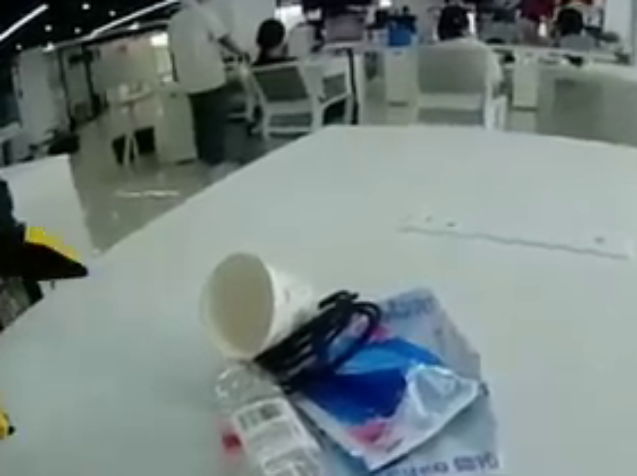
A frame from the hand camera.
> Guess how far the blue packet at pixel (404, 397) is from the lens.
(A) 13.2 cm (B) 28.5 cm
(B)
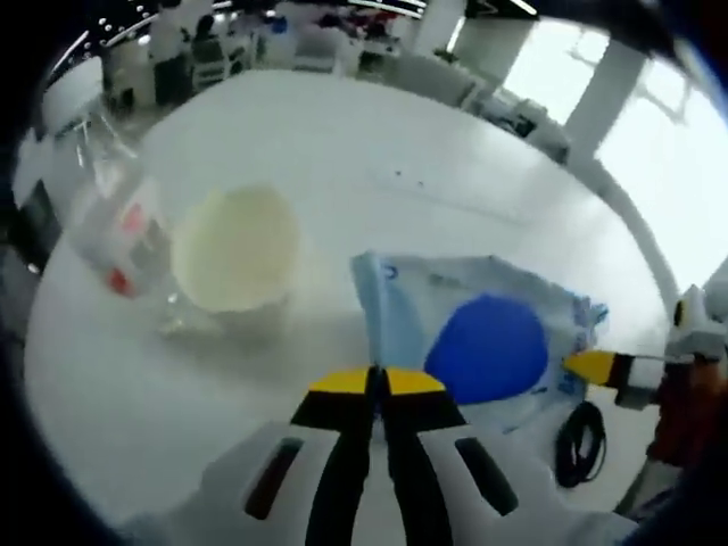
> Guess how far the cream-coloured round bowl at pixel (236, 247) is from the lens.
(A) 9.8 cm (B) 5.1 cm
(A)
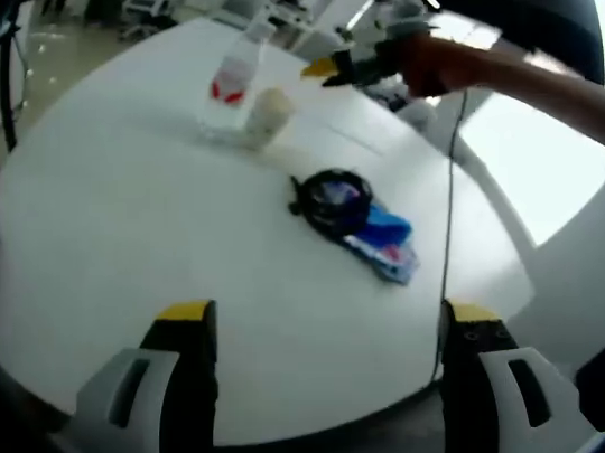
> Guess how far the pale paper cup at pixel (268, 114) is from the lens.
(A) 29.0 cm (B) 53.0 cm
(A)
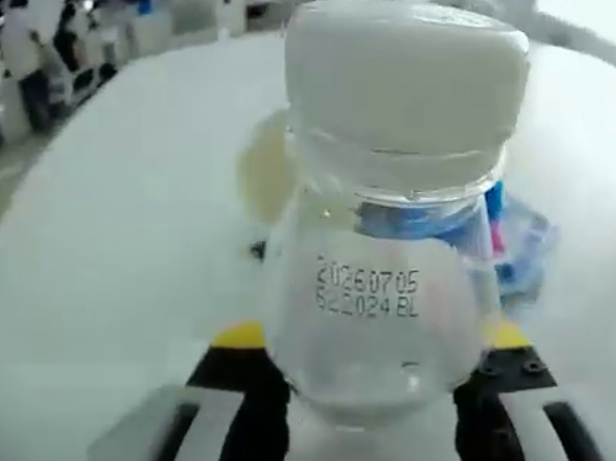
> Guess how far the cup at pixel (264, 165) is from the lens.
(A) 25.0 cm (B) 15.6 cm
(B)
